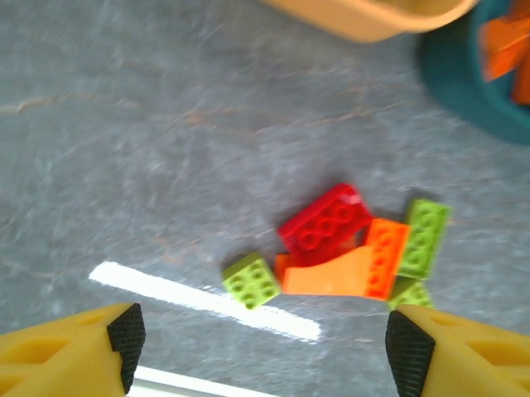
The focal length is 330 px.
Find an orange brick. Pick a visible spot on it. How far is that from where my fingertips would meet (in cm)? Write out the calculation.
Where the fingertips would meet: pixel (265, 319), depth ≈ 9.4 cm
Orange brick: pixel (387, 236), depth ≈ 25.9 cm
Ahead = object depth − fingertip depth = 25.9 − 9.4 = 16.5 cm
Right of the fingertips ≈ 9.9 cm
Down from the fingertips ≈ -0.5 cm
Total distance = √(ahead² + right² + down²) = √(16.5² + 9.9² + (-0.5)²) = 19.2 cm
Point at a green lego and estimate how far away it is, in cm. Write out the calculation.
Location: (249, 280)
Opposite edges: (237, 262), (263, 304)
Span in the image = √((263 − 237)² + (304 − 262)²) = 49 px
True span ≈ 3.5 cm
Depth = focal length × true span / span in the image = 330 × 3.5 / 49 = 23.6 cm
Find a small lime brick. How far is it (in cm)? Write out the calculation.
Location: (409, 291)
Opposite edges: (391, 294), (427, 291)
Span in the image = √((427 − 391)² + (294 − 291)²) = 36 px
True span ≈ 3.0 cm
Depth = focal length × true span / span in the image = 330 × 3.0 / 36 = 27.5 cm
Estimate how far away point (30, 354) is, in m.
0.069
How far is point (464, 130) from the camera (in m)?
0.274
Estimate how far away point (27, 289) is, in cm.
21.7
